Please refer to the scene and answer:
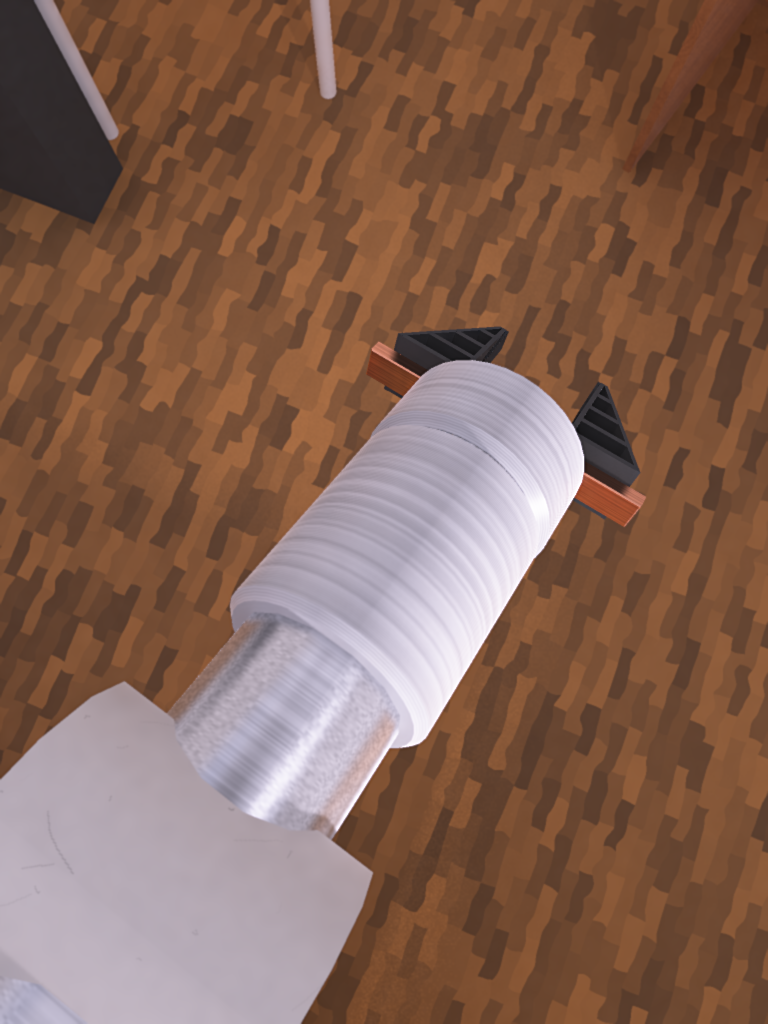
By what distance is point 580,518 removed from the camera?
46.35 inches

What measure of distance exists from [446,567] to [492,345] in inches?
4.88

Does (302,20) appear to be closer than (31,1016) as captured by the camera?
No

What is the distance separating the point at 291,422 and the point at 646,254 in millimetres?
649

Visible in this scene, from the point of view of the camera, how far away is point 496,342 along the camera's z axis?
307 millimetres

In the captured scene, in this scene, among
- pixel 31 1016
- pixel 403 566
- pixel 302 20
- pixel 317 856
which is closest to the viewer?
pixel 31 1016

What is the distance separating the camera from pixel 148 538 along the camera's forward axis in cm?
117.1

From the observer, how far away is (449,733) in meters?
1.117

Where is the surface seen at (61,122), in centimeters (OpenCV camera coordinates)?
(-46.2, -55.8, 109.2)

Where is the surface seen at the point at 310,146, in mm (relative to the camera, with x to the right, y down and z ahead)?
(-125, -623, 1298)

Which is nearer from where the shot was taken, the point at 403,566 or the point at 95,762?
the point at 95,762

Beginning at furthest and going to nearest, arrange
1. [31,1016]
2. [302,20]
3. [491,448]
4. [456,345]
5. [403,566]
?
[302,20], [456,345], [491,448], [403,566], [31,1016]

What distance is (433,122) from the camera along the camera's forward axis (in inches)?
51.44

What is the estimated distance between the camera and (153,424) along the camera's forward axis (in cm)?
120.5

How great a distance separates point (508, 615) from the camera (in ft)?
3.770

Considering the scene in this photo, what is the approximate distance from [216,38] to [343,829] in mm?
1331

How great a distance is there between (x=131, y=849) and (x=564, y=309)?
1.207 metres

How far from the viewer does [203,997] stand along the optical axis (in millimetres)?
148

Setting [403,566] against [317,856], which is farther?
[403,566]

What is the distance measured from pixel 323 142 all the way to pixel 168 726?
1306 millimetres

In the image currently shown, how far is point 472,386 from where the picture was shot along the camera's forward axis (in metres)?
0.251

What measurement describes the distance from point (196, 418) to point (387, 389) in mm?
951

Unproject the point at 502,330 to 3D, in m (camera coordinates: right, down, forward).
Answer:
(0.048, -0.074, 0.311)
